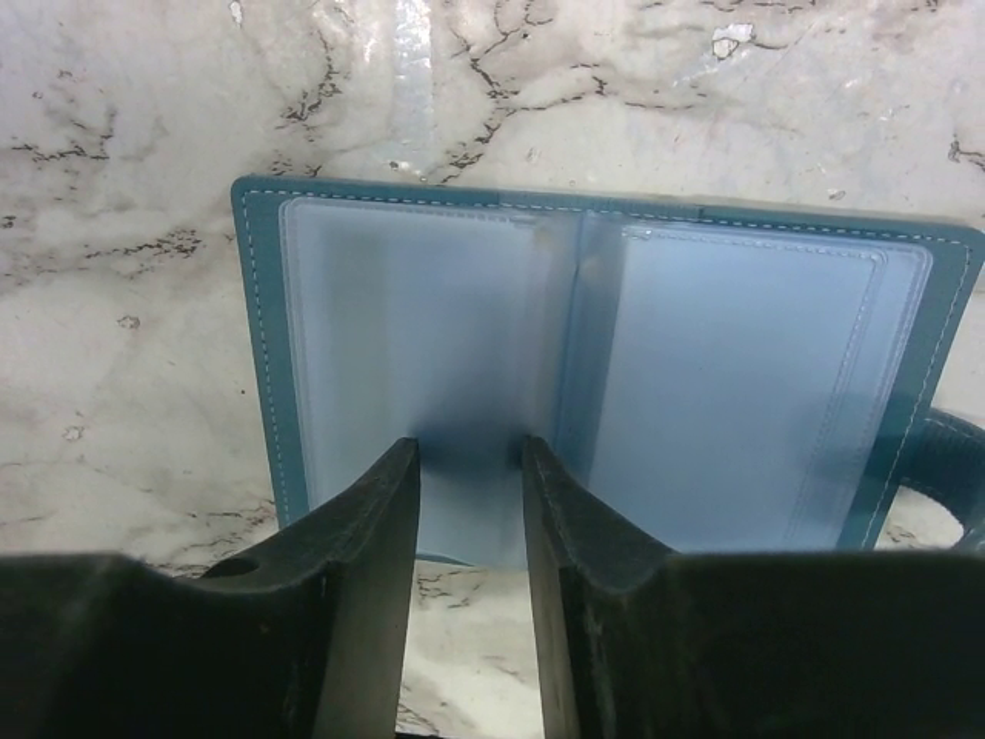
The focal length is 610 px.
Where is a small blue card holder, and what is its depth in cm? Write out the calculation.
Position in the image: (727, 368)
Edge pixels: (256, 363), (929, 403)
Size in pixels = √((929 − 256)² + (403 − 363)²) = 674 px
True size ≈ 16.1 cm
Depth = focal length × true size / size in pixels = 610 × 16.1 / 674 = 14.6 cm
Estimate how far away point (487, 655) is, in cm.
19.1
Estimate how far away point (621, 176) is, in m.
0.127
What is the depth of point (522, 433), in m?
0.149
